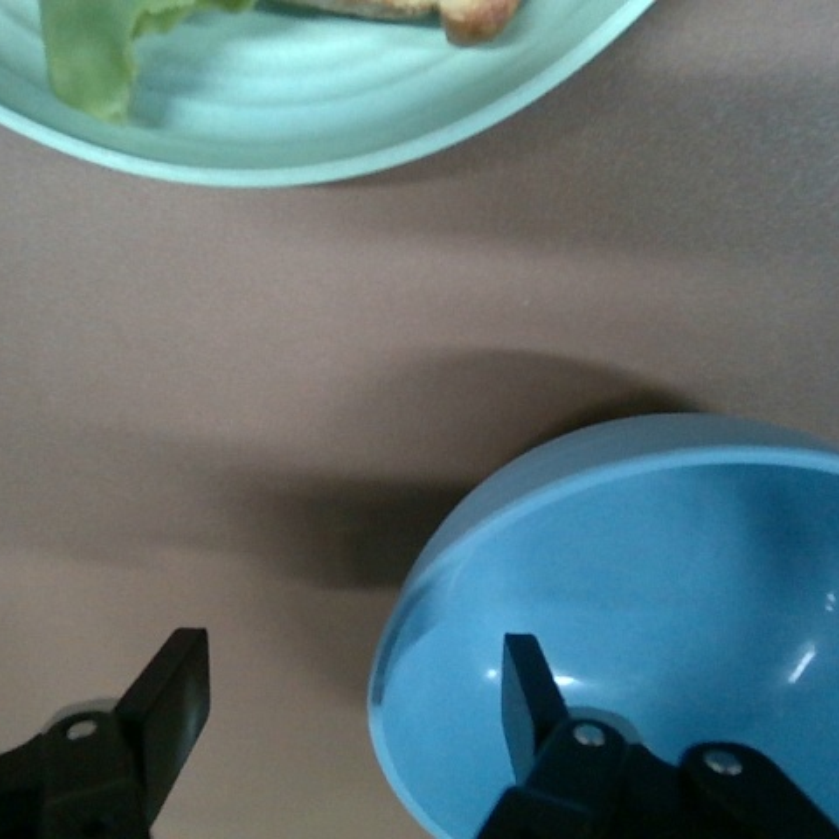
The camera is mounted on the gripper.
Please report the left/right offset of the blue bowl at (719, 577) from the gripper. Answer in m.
0.098 m to the right
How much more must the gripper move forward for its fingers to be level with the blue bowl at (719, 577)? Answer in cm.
2.1 cm
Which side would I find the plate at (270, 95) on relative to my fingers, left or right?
left
